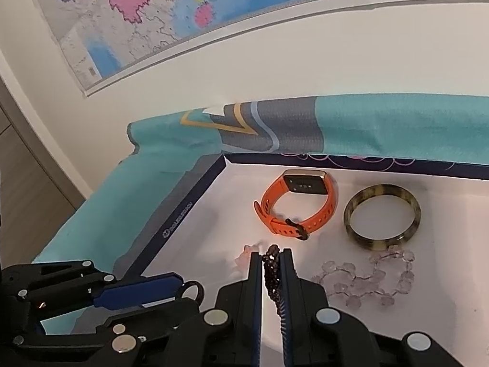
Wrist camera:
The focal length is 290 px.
Does a 90 millimetres opening suffice to grasp the orange watch @ x=304, y=182 across its width?
[A] No
[B] Yes
[B]

Depth estimate for the orange watch @ x=304, y=182, please.
[A] 159 millimetres
[B] 261 millimetres
[B]

